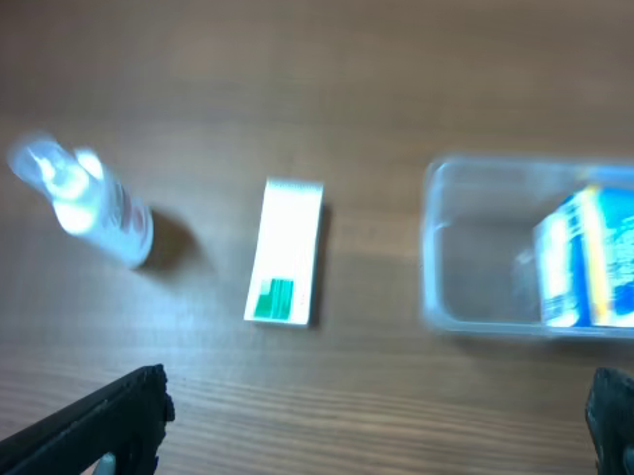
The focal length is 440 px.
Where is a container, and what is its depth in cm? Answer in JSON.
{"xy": [491, 194], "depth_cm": 38.0}
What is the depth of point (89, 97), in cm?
44.5
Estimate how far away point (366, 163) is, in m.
0.439
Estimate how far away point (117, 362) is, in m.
0.359
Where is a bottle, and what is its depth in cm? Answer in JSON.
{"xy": [102, 217], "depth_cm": 31.8}
